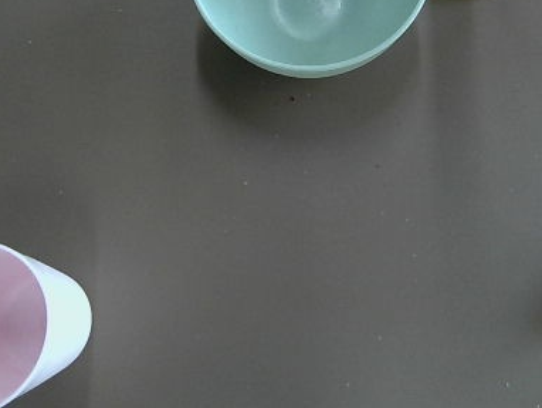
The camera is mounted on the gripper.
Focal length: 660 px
What's the distance from my viewpoint to the spot at pixel (415, 360)?
Along the camera's viewing axis, the spot at pixel (415, 360) is 0.366 metres out.
Depth reading at the spot at pixel (61, 240)?
The picture puts the spot at pixel (61, 240) at a depth of 0.394 metres.
How far off is the spot at pixel (91, 199) from whoever took this picture?
The camera is separated from the spot at pixel (91, 199) by 0.396 metres.
How far is it from the spot at pixel (61, 240) over to the spot at pixel (539, 394)?
A string stretched from the spot at pixel (61, 240) to the spot at pixel (539, 394) would measure 0.282 metres.
